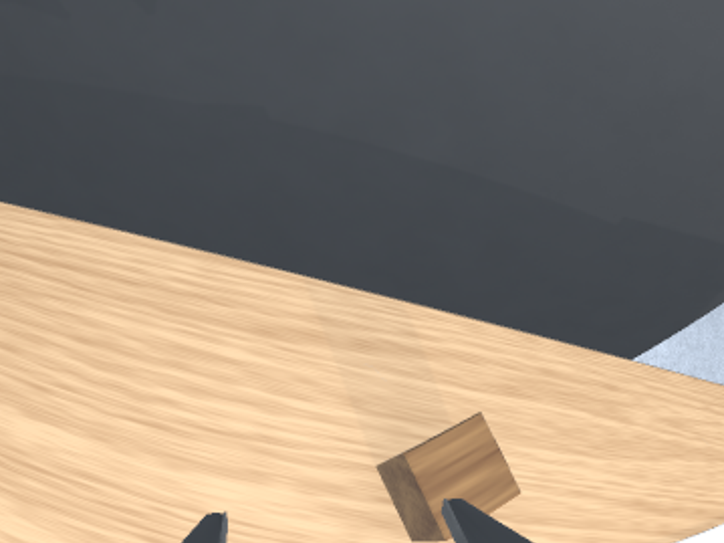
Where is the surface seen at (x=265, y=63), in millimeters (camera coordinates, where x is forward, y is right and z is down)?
(385, -74, -168)

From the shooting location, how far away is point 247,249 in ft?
2.057

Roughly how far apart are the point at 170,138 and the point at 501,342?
369mm

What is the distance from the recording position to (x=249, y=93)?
414mm

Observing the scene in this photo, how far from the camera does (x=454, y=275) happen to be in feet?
2.013

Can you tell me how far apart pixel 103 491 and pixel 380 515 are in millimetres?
125

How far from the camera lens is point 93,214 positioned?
602mm

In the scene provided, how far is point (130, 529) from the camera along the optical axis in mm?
183

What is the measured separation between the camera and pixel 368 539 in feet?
0.686

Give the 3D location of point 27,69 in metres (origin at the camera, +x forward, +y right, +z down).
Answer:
(0.393, -0.316, -0.202)

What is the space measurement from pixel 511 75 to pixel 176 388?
1.059 ft

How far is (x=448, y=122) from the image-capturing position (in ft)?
1.367

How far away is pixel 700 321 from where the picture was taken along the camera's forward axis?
166.8cm
